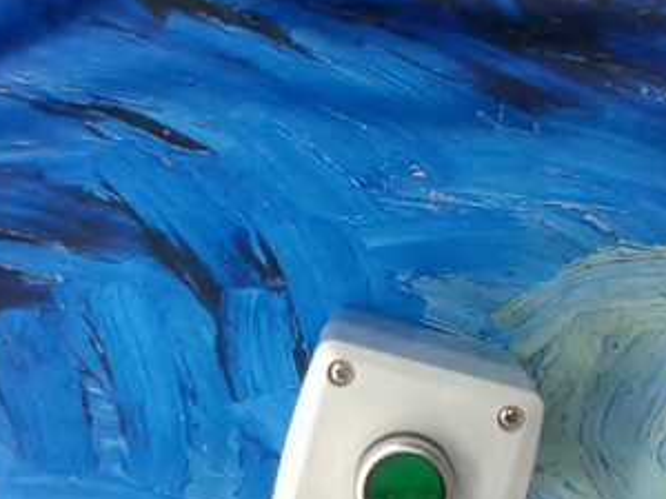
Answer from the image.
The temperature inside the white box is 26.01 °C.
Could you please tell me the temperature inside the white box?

26.01 °C

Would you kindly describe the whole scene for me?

A white box with a green push button and two visible screws sits at the bottom of the view, partly cut off by the edge. Behind it is a surface that looks like a painting, with sweeping blue and dark brushstrokes and a pale greenish swirl on the right.

Please give distance of the small green button at (407,484) from the spot at pixel (98,298). I need it in centimeters. Just the number.

14.6

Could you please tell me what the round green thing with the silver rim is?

It is a push button.

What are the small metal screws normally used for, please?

Fastening parts together

